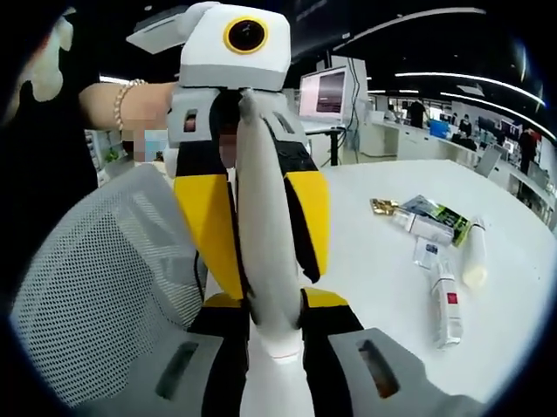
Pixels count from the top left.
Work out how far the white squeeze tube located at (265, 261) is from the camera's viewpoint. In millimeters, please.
66 mm
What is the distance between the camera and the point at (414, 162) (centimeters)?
61.7 cm
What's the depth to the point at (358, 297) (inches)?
7.0 in
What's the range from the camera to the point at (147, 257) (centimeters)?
17.9 cm
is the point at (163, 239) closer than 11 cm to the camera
Nope
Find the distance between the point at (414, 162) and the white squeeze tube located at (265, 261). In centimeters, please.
83.3 cm
